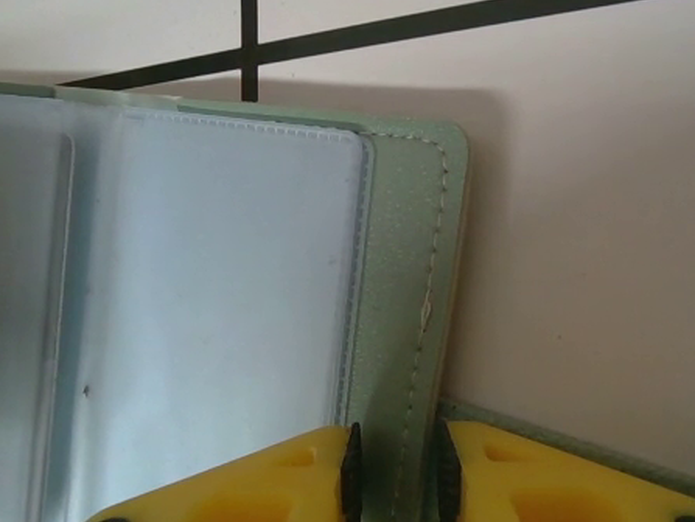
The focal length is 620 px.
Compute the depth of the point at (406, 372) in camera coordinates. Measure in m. About 0.093 m.
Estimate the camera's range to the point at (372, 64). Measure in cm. About 10.0 cm.
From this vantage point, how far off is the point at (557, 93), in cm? About 8.5 cm.
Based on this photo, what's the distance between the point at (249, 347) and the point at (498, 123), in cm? About 5.5 cm.
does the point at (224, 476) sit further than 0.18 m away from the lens No.
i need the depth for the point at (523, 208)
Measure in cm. About 8.8 cm.
